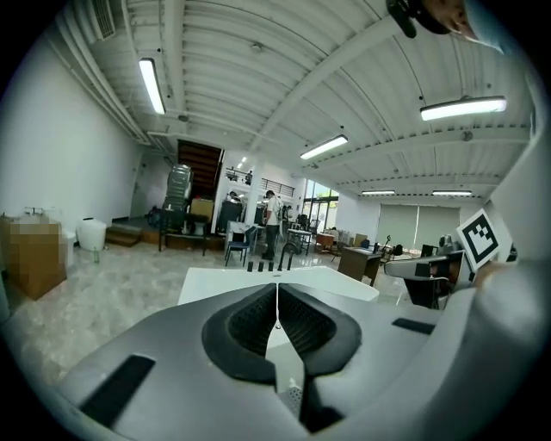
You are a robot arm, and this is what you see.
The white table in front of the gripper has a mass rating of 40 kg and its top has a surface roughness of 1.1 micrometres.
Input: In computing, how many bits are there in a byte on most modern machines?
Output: Eight bits
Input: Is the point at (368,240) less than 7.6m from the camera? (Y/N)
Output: Y.
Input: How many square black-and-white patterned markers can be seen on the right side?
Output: Just one
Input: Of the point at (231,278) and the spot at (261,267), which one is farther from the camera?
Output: The spot at (261,267) lies farther out.
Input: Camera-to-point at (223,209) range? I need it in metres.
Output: Approximately 3.28m.
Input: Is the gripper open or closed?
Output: The gripper is closed, or very nearly so, with its finger tips meeting.
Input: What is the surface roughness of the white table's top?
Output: The surface roughness of the table's top is 1.1 micrometres.
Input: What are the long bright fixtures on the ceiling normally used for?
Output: Lighting the room
